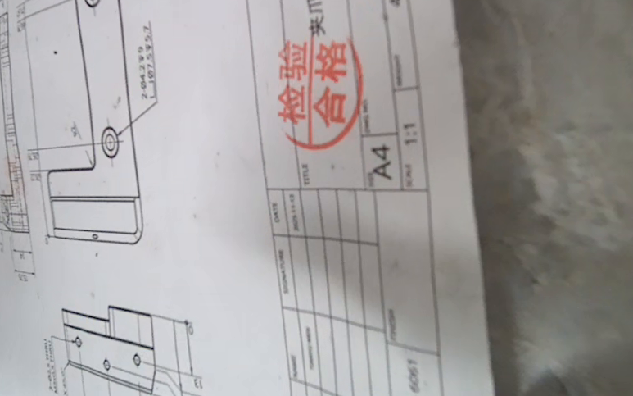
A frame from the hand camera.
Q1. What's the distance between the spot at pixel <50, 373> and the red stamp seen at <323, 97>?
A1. 0.153 m

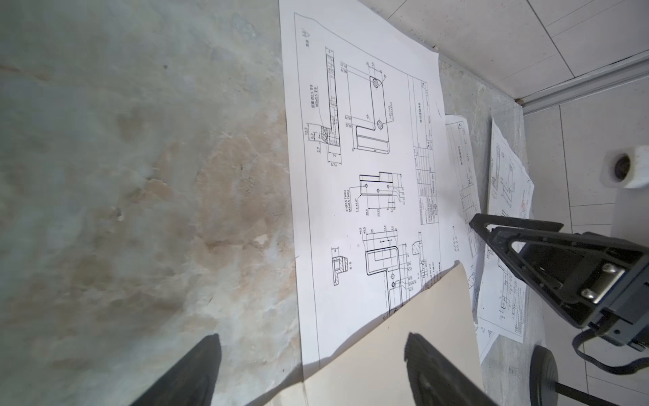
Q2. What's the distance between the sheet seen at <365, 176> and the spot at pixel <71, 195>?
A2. 0.176 m

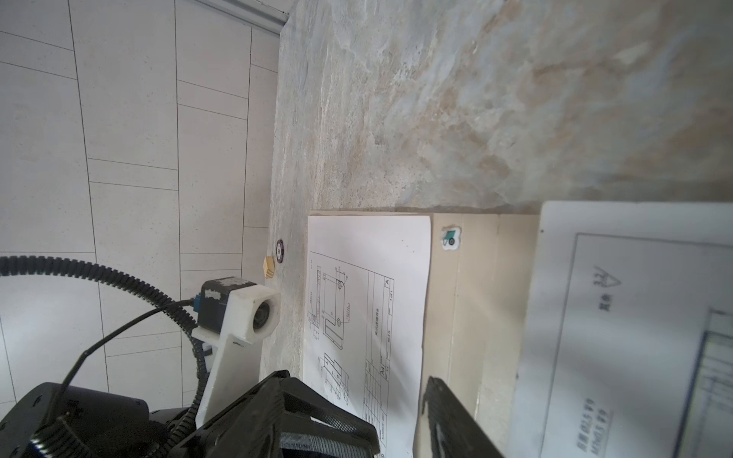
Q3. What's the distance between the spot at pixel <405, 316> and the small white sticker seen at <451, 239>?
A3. 0.063 m

